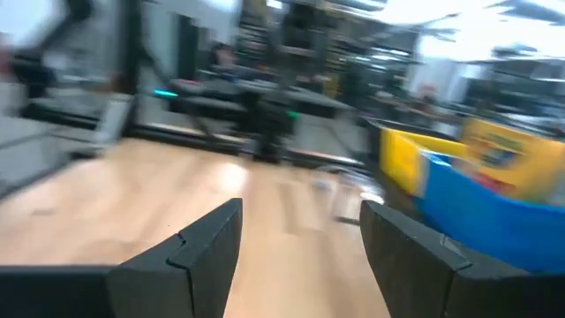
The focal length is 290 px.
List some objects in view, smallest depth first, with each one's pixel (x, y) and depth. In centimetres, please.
blue bin: [531, 237]; 20.2 cm
yellow box: [517, 164]; 21.7 cm
yellow box: [402, 160]; 35.3 cm

